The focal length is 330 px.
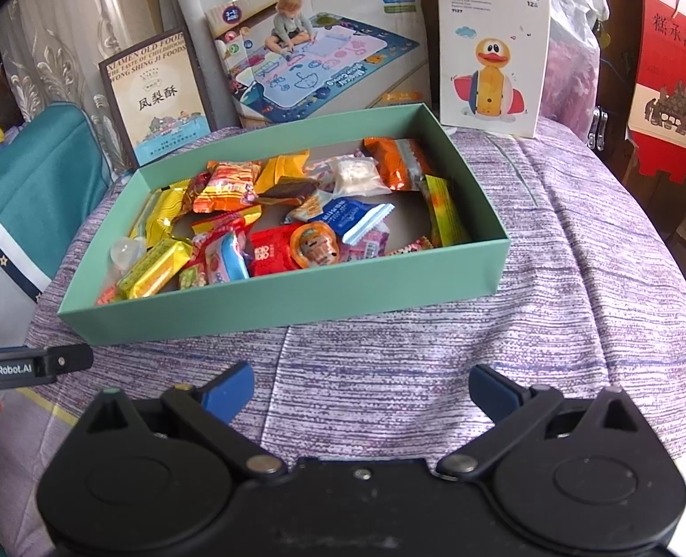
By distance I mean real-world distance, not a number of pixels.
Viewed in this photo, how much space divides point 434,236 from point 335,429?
6.39 inches

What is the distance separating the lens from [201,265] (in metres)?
0.27

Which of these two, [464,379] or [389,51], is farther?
[389,51]

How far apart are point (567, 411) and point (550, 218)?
26.2cm

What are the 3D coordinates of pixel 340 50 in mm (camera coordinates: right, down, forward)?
(-8, -326, 395)

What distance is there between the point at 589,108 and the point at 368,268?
1.880 feet

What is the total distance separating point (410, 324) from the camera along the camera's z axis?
23.1 cm

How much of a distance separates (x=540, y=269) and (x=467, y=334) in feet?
0.30

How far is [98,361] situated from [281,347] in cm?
19.6

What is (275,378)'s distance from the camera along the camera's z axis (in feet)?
0.72

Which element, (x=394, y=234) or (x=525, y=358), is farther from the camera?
(x=394, y=234)

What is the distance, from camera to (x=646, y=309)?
0.20m

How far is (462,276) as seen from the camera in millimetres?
214

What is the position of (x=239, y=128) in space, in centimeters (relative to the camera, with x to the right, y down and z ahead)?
(-18.1, -25.9, 51.5)

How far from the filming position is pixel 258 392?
0.707 ft

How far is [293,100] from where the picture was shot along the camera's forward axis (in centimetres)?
46.3

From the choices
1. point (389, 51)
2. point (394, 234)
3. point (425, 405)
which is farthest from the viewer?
point (389, 51)

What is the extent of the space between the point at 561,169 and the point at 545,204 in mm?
101

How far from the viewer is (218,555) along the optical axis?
3.3 cm

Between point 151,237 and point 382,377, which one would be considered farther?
point 151,237

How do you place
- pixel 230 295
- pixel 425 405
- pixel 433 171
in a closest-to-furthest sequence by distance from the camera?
pixel 425 405, pixel 230 295, pixel 433 171

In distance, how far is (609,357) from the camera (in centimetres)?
17.9

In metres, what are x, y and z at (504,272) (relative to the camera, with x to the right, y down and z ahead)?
(0.129, -0.005, 0.245)
